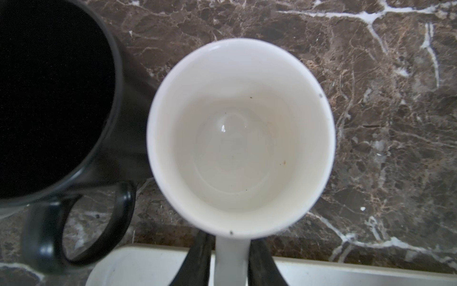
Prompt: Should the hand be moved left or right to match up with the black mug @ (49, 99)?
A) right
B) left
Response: B

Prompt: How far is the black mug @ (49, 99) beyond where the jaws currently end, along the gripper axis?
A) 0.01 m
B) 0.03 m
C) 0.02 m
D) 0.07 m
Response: B

